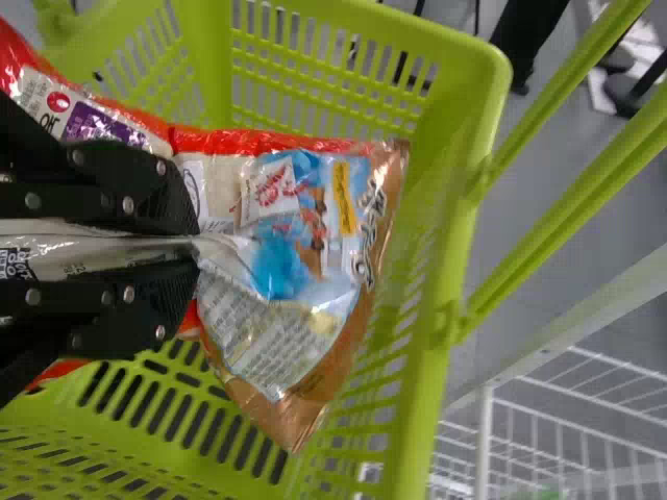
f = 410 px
Depth to point x=510, y=368, please. (Unit: m)
Around 0.4 m.

Which object, point x=504, y=130 or point x=627, y=74, has more distance to the camera?
Point x=627, y=74.

Tell me whether point x=582, y=240 is closer to the camera than point x=595, y=99. Answer yes or no.
Yes.

I'd like the distance from the camera to point x=579, y=267. (Unit: m)
Around 1.4 m.

So how far is point x=582, y=240 from point x=595, y=99 (m)?
Around 0.9 m.

What's the distance from my viewpoint to point x=651, y=334 (m)?
Around 1.3 m.

What's the spatial distance between point x=627, y=74 and point x=504, y=130 (m)?
Around 1.0 m.

